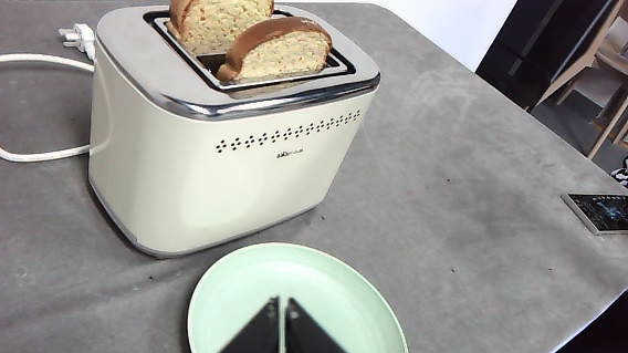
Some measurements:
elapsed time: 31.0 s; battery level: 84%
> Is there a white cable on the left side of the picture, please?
Yes, there is.
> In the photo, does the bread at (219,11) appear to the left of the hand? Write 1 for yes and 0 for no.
1
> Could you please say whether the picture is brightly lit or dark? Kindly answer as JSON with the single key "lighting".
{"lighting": "bright"}
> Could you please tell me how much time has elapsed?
31.0 s
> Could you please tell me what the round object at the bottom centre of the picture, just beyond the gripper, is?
A pale green plate
